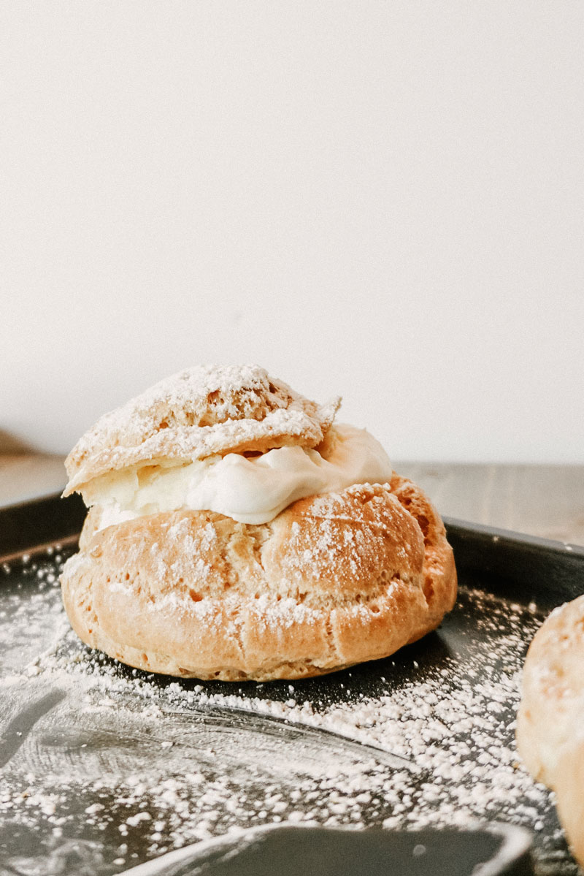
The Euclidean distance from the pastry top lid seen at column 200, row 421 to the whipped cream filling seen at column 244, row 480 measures 2.1 cm.
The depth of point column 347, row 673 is 24.6 cm.
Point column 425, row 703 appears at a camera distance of 23.5 cm.
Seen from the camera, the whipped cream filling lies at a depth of 24.1 cm.
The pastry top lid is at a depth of 25.5 cm.
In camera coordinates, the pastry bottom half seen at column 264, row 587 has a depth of 24.2 cm.
